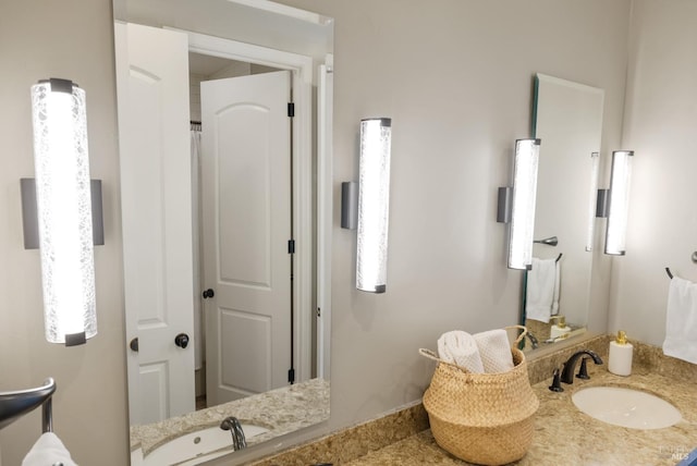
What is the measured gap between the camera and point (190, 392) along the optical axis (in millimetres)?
1044

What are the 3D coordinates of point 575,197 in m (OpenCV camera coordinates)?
(0.99, -0.16, 1.95)

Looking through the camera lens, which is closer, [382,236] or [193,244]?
[193,244]

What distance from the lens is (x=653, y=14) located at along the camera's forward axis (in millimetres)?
2029

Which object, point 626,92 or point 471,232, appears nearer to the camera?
point 471,232

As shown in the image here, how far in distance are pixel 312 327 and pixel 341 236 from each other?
26 cm

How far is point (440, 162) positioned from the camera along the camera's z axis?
144cm

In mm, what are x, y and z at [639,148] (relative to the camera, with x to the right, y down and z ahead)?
(1376, -399, 2098)

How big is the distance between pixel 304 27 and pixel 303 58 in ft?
0.24

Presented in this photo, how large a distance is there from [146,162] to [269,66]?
0.39 metres

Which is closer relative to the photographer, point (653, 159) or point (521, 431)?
point (521, 431)

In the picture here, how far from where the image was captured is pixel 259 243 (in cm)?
114

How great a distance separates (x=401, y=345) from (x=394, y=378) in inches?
4.1

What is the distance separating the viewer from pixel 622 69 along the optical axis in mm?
2104

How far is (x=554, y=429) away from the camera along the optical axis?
1.47 m

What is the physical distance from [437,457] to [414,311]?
0.43m

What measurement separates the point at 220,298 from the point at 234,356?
0.53 ft

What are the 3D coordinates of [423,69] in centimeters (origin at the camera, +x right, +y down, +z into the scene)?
(23, -50, 137)

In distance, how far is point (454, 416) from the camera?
1.24 meters

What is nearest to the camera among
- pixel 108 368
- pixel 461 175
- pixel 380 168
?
pixel 108 368

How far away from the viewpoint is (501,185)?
1.63 metres

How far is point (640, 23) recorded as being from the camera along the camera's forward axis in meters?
2.07

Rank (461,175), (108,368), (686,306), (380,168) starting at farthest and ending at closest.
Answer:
(686,306) → (461,175) → (380,168) → (108,368)
